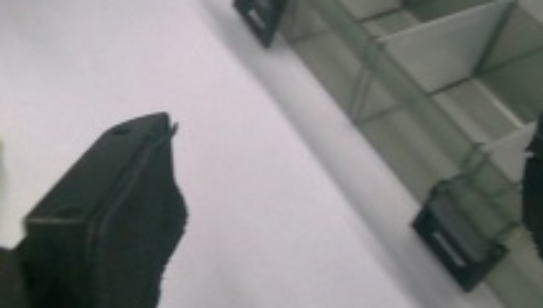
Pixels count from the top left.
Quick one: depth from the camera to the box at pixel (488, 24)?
19.9 centimeters
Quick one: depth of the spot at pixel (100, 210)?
7.1 centimeters
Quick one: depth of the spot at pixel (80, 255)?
6.8 centimeters
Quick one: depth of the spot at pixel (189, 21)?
23.2 centimeters
